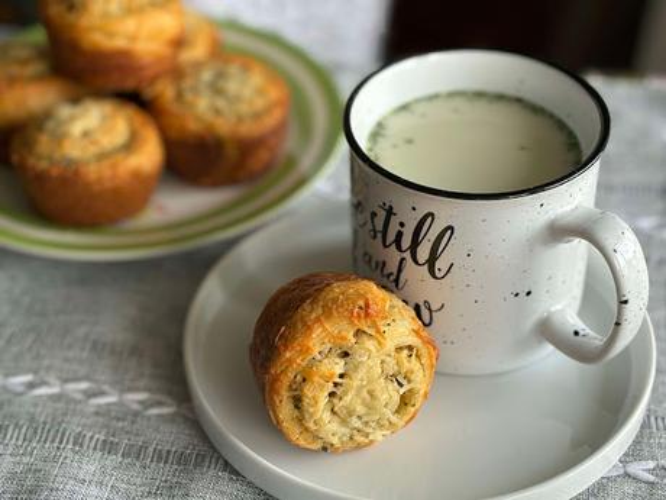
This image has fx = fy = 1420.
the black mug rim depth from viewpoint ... 46.0 cm
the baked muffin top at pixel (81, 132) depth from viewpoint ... 59.8 cm
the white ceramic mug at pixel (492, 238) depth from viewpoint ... 47.1 cm
